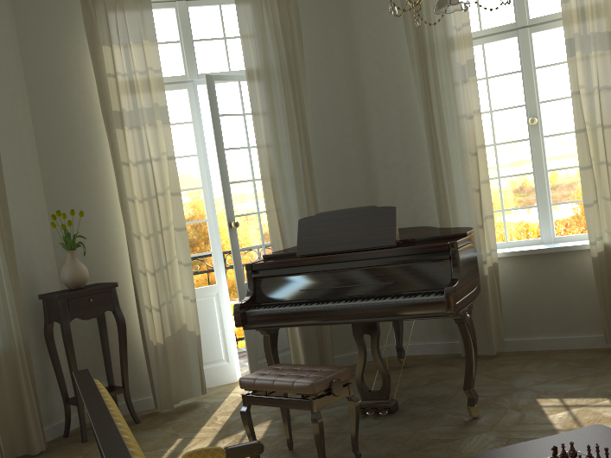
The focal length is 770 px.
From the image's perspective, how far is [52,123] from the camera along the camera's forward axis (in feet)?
19.9

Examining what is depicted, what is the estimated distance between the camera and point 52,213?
19.8ft

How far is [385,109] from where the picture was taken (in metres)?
6.86

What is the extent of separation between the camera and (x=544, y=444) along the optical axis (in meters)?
2.91

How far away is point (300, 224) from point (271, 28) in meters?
2.06

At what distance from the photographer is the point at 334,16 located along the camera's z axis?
689cm

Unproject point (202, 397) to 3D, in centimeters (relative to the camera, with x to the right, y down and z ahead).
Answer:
(-87, 143, 643)

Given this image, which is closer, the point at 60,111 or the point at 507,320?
the point at 60,111

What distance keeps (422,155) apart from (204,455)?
4551mm

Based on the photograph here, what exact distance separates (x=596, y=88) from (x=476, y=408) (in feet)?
8.92

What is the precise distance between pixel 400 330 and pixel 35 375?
2966 millimetres

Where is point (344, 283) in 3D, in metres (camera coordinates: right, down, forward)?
(0.26, 0.36, 5.05)

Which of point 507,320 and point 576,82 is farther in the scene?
point 507,320

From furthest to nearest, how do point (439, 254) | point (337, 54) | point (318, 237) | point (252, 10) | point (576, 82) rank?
1. point (337, 54)
2. point (252, 10)
3. point (576, 82)
4. point (318, 237)
5. point (439, 254)

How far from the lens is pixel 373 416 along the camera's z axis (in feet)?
17.1

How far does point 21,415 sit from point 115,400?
2.84ft

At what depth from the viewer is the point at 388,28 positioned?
678 centimetres

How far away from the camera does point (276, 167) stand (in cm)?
647

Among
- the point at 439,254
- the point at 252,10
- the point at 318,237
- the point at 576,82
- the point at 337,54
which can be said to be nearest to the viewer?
the point at 439,254

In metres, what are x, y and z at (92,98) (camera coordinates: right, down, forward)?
(-1.71, -1.04, 6.16)

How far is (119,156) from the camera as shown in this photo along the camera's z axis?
6.10 meters

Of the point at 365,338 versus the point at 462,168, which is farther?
the point at 365,338

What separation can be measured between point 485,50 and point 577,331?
2.52 metres
